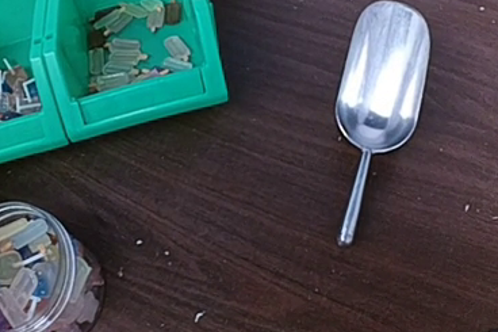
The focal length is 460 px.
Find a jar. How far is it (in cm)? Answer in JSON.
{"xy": [26, 279], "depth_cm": 23.6}
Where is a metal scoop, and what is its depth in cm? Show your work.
Position in the image: (380, 90)
Edges: (336, 117), (411, 132)
Apparent size = √((411 − 336)² + (132 − 117)²) = 76 px
True size ≈ 5.3 cm
Distance from the camera = focal length × true size ÷ apparent size = 460 × 5.3 ÷ 76 = 32.1 cm
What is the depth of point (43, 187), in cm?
32.6
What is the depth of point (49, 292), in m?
0.231
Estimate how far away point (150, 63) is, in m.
0.383
